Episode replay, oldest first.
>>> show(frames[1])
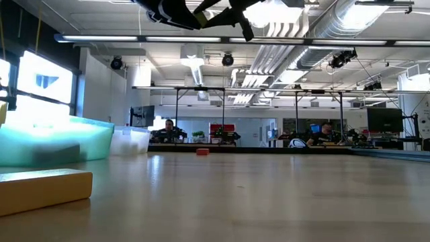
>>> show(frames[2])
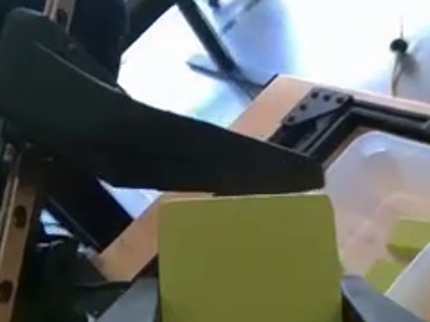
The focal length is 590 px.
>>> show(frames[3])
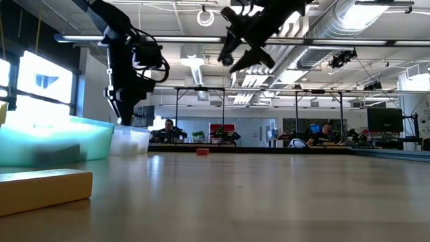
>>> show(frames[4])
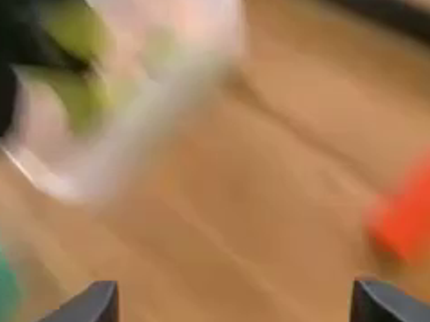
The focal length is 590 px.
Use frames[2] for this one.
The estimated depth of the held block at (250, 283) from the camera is 9.7cm.
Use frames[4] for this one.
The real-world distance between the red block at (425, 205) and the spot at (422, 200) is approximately 0.4cm.
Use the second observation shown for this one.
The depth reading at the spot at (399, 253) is 47.7cm.
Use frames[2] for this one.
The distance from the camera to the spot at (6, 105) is 13.7cm.
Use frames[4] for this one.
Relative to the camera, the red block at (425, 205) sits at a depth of 32.5cm.
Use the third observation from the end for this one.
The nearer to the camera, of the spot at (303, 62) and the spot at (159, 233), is the spot at (159, 233).
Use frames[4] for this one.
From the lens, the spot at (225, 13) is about 39.1cm away.
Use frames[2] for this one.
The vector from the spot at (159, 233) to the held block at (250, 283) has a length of 1.8cm.
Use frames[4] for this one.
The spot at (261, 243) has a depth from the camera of 36.2cm.
